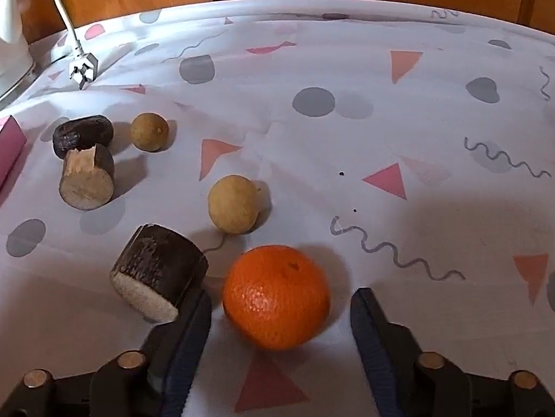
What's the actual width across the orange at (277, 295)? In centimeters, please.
3.9
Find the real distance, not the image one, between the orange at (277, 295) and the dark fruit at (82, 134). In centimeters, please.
16.9
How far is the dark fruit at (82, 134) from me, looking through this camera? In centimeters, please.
18.9
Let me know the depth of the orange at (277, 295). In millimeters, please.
106
